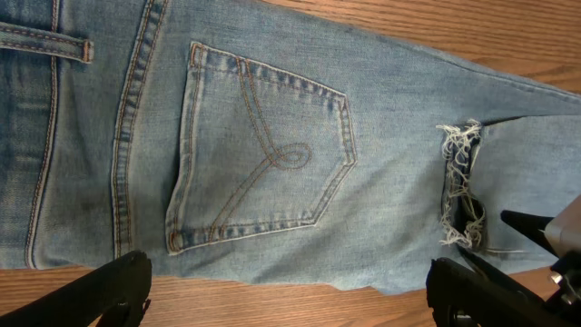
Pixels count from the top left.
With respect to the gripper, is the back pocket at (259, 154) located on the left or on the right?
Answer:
Left
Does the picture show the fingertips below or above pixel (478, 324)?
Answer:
Above
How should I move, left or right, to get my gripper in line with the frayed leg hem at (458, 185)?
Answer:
Right
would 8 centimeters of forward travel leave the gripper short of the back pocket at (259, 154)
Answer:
Yes
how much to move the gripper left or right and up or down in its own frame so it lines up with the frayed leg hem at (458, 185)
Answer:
Right 0.17 meters, down 0.08 meters
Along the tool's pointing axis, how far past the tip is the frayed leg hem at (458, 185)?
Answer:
~0.18 meters
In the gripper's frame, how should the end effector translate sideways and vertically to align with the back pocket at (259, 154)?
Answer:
Left 0.02 meters, down 0.02 meters
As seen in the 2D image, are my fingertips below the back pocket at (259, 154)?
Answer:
Yes
